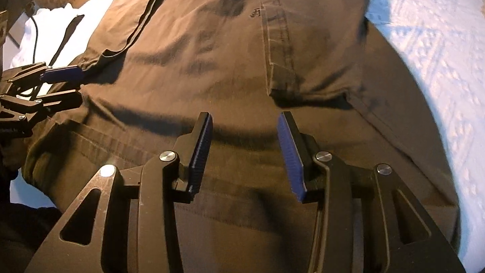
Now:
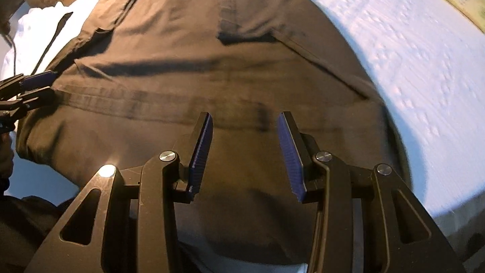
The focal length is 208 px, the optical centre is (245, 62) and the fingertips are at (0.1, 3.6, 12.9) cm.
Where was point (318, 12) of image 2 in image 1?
[399, 65]
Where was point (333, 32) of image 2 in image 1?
[418, 99]
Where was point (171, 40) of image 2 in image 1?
[201, 83]
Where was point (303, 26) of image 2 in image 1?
[385, 89]
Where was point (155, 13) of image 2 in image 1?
[178, 37]
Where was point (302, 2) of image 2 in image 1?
[380, 48]
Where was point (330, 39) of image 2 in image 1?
[415, 110]
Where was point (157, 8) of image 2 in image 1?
[180, 30]
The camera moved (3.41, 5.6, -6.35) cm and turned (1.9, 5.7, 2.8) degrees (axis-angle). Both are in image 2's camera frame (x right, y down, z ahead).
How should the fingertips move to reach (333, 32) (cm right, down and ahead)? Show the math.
In image 1: (418, 99)
Lens distortion: too large to triangulate
Depth by eye ≈ 18.6 cm
Right of the camera ≈ 8.5 cm
Down from the camera ≈ -2.9 cm
Offset = (right, down, depth) - fingertips = (8.5, -2.9, 18.6) - (0.1, 3.6, 12.9) = (8.4, -6.5, 5.7) cm
Between the fingers? no
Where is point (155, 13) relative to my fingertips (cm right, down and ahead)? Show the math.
In image 1: (178, 37)
Lens distortion: too large to triangulate
Depth by eye ≈ 28.2 cm
Right of the camera ≈ -13.3 cm
Down from the camera ≈ -7.3 cm
Offset = (right, down, depth) - fingertips = (-13.3, -7.3, 28.2) - (0.1, 3.6, 12.9) = (-13.4, -10.9, 15.3) cm
Between the fingers? no
